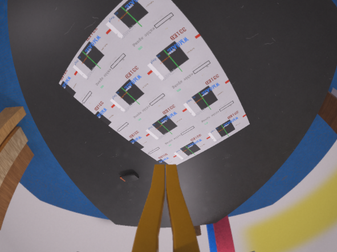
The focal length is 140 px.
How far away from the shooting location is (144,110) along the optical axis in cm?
22.8

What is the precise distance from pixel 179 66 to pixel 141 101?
0.080 meters

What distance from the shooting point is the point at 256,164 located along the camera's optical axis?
1.171 feet

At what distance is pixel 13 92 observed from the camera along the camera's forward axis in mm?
848

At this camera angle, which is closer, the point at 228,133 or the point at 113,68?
the point at 113,68

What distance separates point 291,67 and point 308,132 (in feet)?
7.625

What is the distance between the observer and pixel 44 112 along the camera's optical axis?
21.5 centimetres

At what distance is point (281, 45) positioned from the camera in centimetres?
15.4

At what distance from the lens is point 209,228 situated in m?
1.879

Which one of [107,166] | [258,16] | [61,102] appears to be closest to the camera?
[258,16]

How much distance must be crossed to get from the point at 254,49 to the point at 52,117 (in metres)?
0.384

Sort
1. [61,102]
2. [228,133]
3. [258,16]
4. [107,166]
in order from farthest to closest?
[107,166], [228,133], [61,102], [258,16]

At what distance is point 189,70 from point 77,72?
16.9cm

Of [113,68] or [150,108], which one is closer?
[113,68]

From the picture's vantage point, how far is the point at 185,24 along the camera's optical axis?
0.148 metres

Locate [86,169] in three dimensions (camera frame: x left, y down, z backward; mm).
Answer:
(224, 120, -334)

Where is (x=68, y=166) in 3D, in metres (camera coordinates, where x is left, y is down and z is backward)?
(0.288, 0.119, -0.330)

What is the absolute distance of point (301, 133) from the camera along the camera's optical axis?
29.0cm

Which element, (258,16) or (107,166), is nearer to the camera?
(258,16)

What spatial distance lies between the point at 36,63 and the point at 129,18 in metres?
0.182

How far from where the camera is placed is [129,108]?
0.223 metres

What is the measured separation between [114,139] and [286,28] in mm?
377

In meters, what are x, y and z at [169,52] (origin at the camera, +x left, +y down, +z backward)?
(-0.001, -0.098, -0.172)
